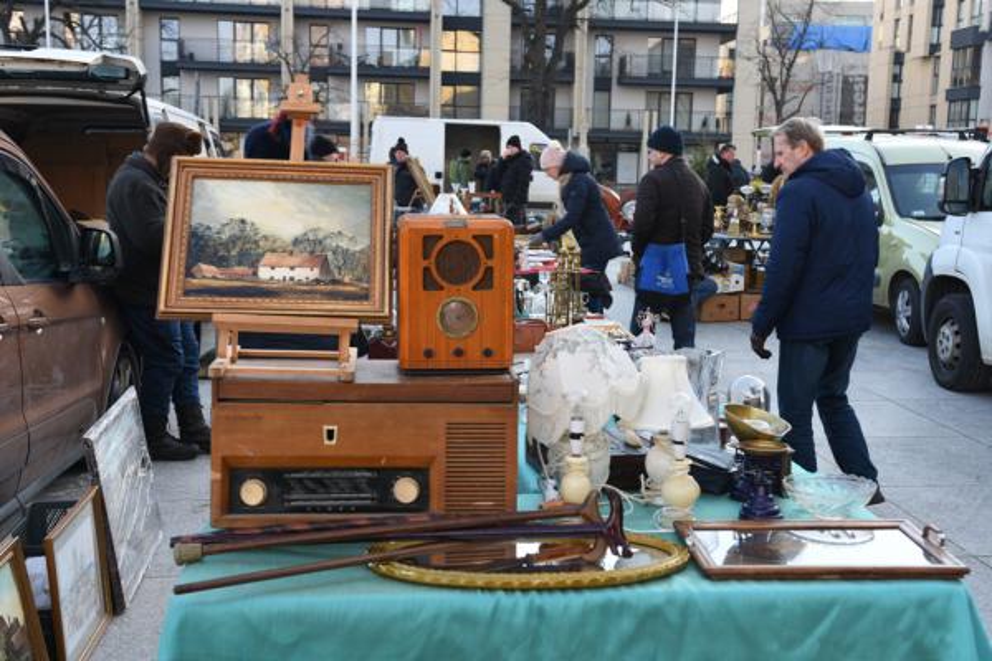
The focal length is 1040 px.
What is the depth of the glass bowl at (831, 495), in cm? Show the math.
Opposite edges: (785, 486), (875, 491)
Physical size ~ 23.0 cm
Size in the image = sqrt((875 - 785)**2 + (491 - 486)**2) = 90 px
Depth = focal length * physical size / size in the image = 1040 * 23.0 / 90 = 265.8 cm
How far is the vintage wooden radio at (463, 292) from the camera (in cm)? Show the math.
Opposite edges: (456, 215), (456, 371)
Physical size ~ 35.9 cm
Size in the image = 371 - 215 = 156 px
Depth = focal length * physical size / size in the image = 1040 * 35.9 / 156 = 239.3 cm
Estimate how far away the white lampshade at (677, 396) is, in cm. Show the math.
Opposite edges: (631, 422), (714, 422)
Physical size ~ 21.7 cm
Size in the image = 714 - 631 = 83 px
Depth = focal length * physical size / size in the image = 1040 * 21.7 / 83 = 271.9 cm
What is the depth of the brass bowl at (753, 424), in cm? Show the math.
Opposite edges: (726, 424), (789, 424)
Physical size ~ 17.5 cm
Size in the image = 789 - 726 = 63 px
Depth = focal length * physical size / size in the image = 1040 * 17.5 / 63 = 288.9 cm
